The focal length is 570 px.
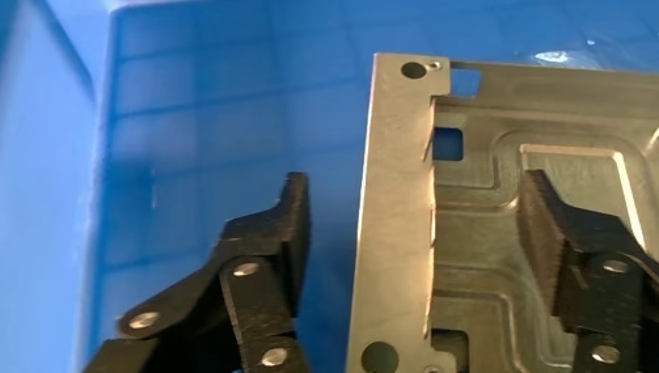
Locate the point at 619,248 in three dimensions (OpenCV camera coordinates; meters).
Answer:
(0.063, 0.013, 0.119)

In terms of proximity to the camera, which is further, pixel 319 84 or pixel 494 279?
pixel 319 84

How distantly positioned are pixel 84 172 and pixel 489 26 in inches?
6.83

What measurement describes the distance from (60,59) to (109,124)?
0.029m

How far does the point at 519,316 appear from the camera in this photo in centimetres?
15.8

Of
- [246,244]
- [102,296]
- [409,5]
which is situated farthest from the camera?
[409,5]

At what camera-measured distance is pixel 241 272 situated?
116mm

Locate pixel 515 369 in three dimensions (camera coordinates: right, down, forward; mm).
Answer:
(50, 49, 150)

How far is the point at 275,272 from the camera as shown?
0.402 feet

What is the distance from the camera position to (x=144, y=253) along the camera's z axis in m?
0.184

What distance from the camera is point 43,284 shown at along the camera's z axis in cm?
16.3

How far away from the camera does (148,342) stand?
10.1 centimetres

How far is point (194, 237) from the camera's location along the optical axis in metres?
0.186

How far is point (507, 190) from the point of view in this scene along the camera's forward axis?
0.604 ft

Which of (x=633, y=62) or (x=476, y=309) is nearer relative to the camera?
(x=476, y=309)

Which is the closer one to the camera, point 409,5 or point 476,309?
point 476,309

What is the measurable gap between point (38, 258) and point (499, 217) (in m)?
0.135

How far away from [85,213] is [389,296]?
11.0cm

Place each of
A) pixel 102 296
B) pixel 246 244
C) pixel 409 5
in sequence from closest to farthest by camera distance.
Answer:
1. pixel 246 244
2. pixel 102 296
3. pixel 409 5

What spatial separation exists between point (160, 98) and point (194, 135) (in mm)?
27

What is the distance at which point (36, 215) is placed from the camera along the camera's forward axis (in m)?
0.167

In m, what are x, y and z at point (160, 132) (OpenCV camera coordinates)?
(-0.062, -0.020, 0.217)

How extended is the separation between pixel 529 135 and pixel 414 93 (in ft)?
0.161
